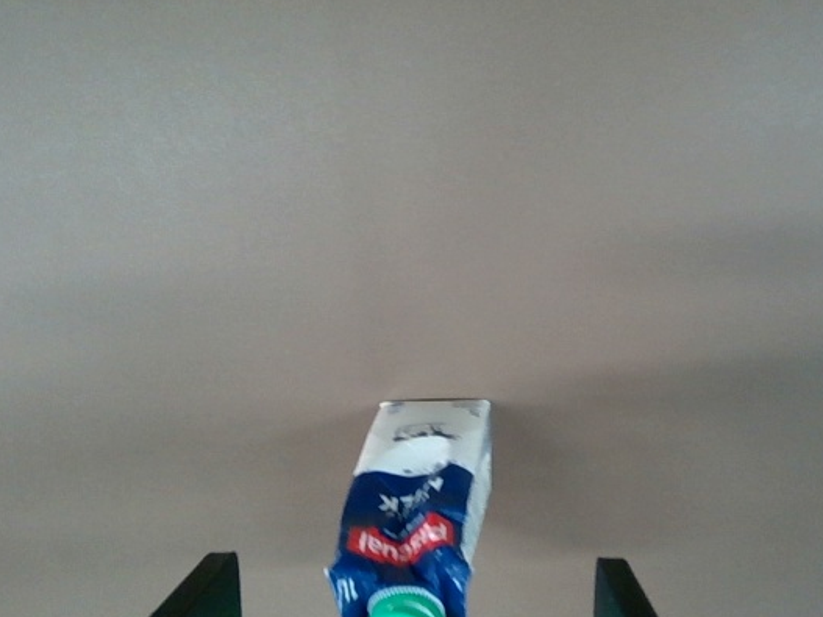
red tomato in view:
0
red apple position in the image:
Red apple not visible
